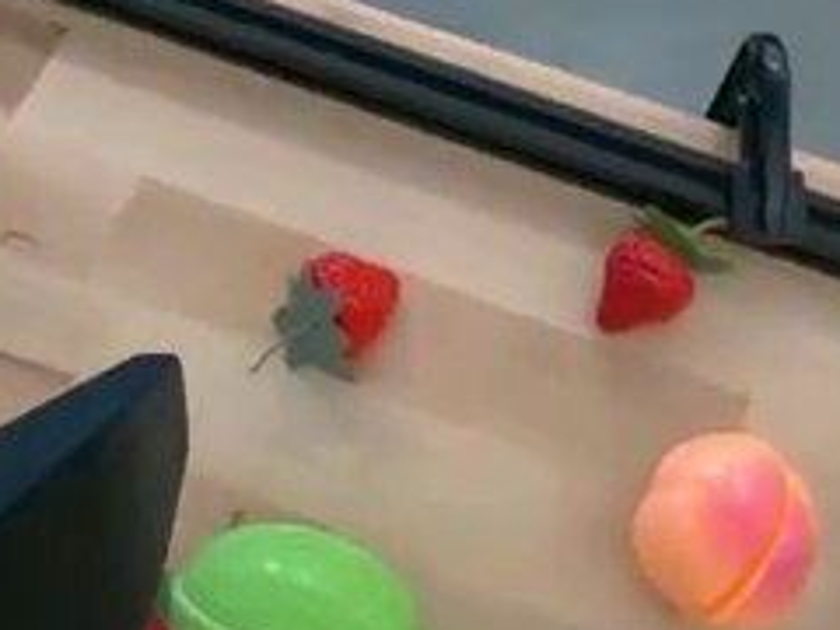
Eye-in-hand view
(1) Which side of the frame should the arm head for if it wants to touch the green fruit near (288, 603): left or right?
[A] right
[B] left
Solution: [B] left
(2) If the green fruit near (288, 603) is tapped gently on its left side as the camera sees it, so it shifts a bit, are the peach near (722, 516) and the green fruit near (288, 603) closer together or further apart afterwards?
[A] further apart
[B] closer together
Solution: [B] closer together
